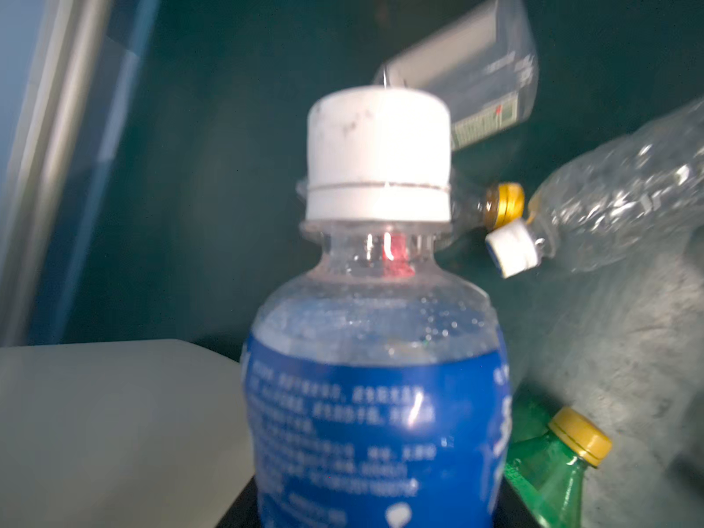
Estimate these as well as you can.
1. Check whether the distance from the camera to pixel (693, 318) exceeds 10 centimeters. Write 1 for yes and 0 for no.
1
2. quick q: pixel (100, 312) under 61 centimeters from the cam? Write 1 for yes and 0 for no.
1
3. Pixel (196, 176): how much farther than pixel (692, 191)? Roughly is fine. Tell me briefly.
About 20 centimeters.
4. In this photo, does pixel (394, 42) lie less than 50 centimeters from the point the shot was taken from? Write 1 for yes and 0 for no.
1
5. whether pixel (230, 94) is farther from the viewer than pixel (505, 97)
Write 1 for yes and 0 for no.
1
